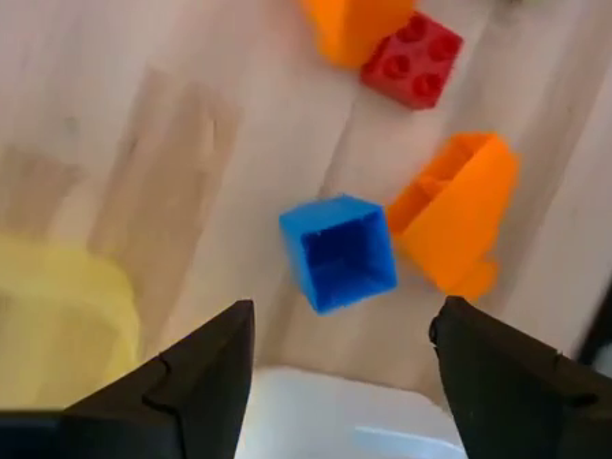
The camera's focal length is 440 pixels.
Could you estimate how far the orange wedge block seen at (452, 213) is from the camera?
0.189 metres
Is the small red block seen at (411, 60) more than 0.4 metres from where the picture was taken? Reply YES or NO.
NO
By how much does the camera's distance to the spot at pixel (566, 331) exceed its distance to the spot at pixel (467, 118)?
0.042 metres
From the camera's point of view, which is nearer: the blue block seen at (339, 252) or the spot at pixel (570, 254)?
the blue block seen at (339, 252)
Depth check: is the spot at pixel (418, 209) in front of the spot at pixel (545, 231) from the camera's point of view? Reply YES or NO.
YES
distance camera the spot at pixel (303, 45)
0.191 metres
